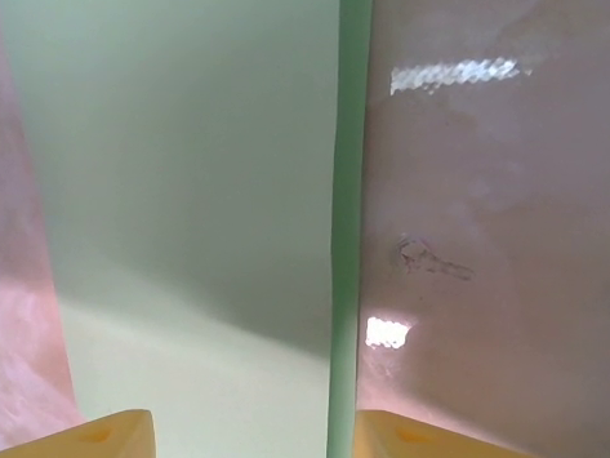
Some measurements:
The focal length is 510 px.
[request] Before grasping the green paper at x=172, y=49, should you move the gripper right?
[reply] No
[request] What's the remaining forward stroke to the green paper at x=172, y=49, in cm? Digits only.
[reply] 4.1
